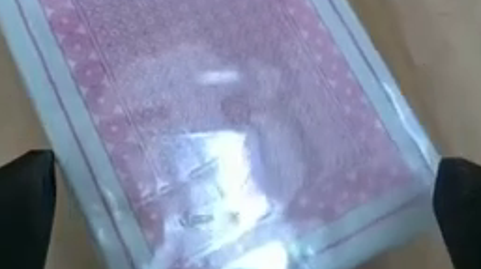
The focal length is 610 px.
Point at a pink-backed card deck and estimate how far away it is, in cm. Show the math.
Location: (247, 155)
Opposite edges: (55, 149), (358, 21)
Size in pixels = sqrt((358 - 55)^2 + (149 - 21)^2) = 329 px
True size ≈ 6.4 cm
Distance from the camera = focal length * true size / size in pixels = 610 * 6.4 / 329 = 11.9 cm
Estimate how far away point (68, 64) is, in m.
0.11
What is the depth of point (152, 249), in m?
0.10
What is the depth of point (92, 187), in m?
0.10
